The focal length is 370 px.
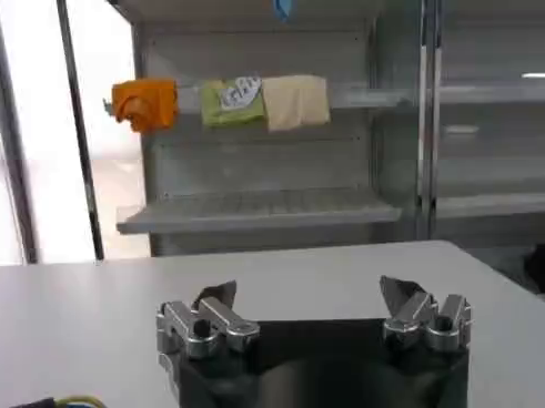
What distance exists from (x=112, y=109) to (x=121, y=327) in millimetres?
892

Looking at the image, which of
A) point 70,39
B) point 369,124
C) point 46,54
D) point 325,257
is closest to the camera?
point 325,257

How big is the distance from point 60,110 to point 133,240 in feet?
2.155

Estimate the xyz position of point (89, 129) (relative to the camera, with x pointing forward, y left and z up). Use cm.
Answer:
(169.1, 80.5, 33.0)

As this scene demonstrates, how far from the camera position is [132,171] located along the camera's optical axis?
1.700 meters

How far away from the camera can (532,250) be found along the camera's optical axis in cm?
147.7

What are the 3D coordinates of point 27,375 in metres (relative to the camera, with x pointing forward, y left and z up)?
(0.341, 0.219, -0.153)

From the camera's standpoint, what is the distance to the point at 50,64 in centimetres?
167.9

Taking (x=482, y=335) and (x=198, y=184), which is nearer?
(x=482, y=335)

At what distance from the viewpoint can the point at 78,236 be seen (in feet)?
5.939

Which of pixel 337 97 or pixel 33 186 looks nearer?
pixel 337 97

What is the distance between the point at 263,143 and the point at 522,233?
1.159 m

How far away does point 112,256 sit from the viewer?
1789mm

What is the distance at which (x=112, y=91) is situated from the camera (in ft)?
3.692

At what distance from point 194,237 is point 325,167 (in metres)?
0.605

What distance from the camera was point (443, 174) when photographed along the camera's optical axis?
1471 mm

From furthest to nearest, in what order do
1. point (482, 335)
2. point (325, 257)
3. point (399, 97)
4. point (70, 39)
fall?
point (399, 97) → point (70, 39) → point (325, 257) → point (482, 335)

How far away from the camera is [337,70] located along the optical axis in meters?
1.450

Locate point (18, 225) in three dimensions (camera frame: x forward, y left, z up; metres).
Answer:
(1.807, 1.187, -0.102)

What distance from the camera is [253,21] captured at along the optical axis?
1.390 meters

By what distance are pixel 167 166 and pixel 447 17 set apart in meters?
1.247

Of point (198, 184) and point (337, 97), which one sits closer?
point (337, 97)

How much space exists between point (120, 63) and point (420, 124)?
50.42 inches
